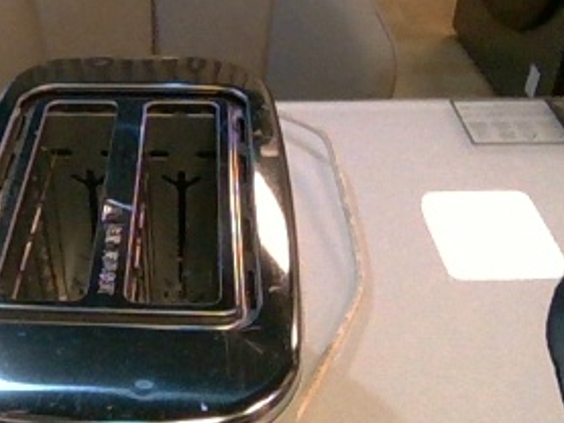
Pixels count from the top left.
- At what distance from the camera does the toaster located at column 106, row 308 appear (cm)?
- approx. 31.1 centimetres
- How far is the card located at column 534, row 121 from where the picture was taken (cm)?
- approx. 79.6 centimetres
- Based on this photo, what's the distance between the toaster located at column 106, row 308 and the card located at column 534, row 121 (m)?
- approx. 0.583 metres
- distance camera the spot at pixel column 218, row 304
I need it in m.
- approx. 0.320 metres
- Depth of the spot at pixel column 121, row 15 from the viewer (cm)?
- approx. 90.2 centimetres
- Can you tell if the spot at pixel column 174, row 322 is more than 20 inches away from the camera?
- no
